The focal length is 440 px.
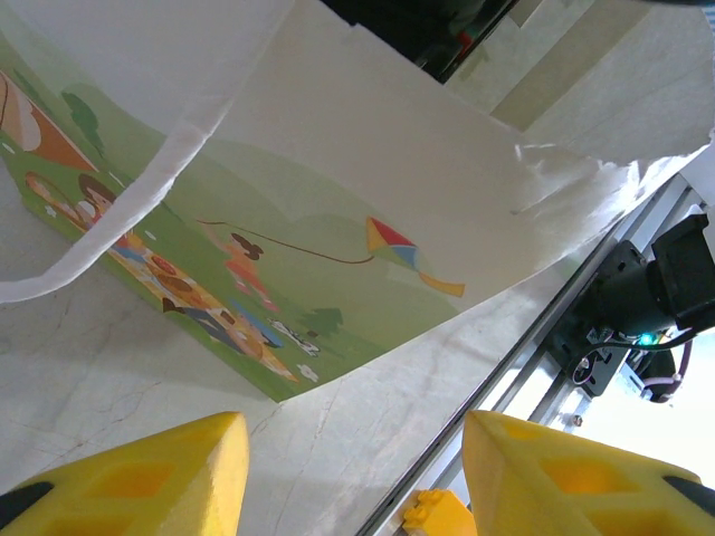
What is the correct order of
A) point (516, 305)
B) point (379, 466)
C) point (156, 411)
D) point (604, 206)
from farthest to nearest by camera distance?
1. point (516, 305)
2. point (379, 466)
3. point (156, 411)
4. point (604, 206)

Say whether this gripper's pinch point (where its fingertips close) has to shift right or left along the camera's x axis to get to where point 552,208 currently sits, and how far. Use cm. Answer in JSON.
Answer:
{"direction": "right", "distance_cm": 3.6}

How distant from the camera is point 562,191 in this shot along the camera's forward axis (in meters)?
0.076

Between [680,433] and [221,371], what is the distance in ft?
1.495

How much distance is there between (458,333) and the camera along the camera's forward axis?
0.371 metres

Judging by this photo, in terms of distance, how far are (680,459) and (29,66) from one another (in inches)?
22.43

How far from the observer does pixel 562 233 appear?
83 millimetres

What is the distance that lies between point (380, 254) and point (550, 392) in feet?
1.129

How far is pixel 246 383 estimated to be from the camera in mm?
290

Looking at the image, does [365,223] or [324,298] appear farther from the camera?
[324,298]

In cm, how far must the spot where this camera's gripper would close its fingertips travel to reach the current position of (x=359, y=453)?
22.9

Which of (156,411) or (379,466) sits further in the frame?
(379,466)

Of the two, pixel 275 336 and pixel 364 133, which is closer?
pixel 364 133

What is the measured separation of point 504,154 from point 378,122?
23 millimetres

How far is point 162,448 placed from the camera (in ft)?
0.240

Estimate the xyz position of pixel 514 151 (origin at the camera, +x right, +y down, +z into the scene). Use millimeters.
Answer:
(27, -20, 73)

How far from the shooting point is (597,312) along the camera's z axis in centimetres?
42.8

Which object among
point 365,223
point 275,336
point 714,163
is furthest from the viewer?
point 714,163

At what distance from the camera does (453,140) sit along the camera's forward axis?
76 mm

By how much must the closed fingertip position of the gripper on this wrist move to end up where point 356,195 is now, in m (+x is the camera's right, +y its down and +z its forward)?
(0.000, -0.051, 0.004)

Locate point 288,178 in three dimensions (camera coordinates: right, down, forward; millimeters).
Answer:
(-15, -22, 103)

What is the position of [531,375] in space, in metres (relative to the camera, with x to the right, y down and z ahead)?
(0.159, 0.094, 0.385)

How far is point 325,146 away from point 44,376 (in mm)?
248

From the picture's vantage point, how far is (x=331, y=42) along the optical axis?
73mm

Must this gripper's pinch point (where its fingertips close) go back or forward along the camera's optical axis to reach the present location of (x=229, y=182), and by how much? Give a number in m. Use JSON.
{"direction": "forward", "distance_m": 0.024}

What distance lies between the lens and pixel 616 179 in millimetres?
75
